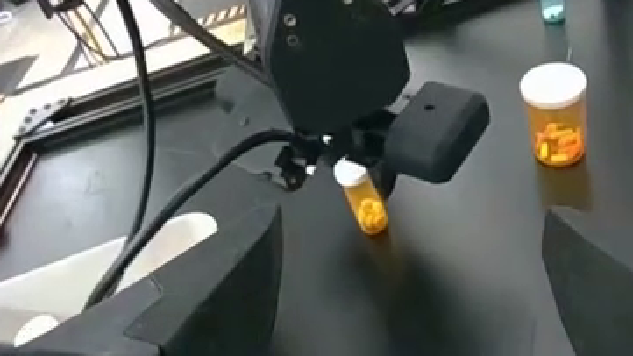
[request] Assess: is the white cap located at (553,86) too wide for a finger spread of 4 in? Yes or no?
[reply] no
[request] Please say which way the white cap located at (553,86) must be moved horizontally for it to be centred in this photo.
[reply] left
